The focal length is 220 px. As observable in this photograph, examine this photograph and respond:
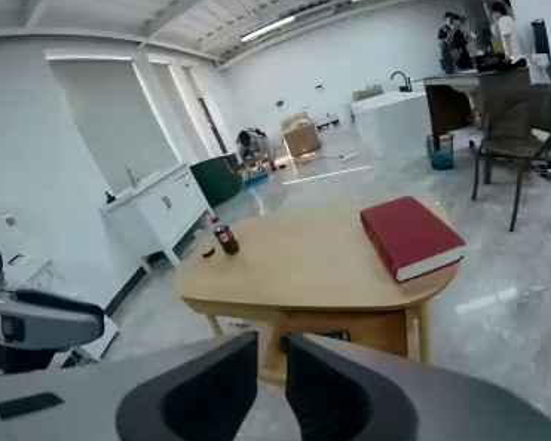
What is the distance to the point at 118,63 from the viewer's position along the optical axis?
8.106 feet

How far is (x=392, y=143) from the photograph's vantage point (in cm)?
227.0

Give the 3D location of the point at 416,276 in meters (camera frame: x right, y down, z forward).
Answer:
(0.320, 0.127, 0.453)

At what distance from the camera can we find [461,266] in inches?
34.87

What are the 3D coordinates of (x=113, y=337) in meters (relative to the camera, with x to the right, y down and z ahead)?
(-1.270, 0.913, 1.414)

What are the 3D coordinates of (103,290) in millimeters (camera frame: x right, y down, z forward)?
(-1570, 628, 1705)

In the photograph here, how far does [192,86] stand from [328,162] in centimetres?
338.9

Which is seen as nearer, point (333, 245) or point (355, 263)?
point (355, 263)

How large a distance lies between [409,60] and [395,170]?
4.20m

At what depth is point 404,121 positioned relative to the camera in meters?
2.12

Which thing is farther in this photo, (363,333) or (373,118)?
(373,118)

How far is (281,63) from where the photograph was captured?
4.63 m

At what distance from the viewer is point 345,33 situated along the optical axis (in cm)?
405.1

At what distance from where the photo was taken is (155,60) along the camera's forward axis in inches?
126.01

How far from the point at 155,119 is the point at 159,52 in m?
1.43

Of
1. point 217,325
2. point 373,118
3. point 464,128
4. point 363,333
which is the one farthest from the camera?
point 373,118

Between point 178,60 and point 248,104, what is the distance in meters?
1.98

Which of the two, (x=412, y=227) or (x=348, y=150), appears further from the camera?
(x=348, y=150)

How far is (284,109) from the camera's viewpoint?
515.6 cm

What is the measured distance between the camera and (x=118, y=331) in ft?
4.80

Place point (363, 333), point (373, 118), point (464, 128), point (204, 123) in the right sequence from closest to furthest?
1. point (363, 333)
2. point (464, 128)
3. point (373, 118)
4. point (204, 123)

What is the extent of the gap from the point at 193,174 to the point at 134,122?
1.18 meters

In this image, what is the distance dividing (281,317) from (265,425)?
1.598 ft
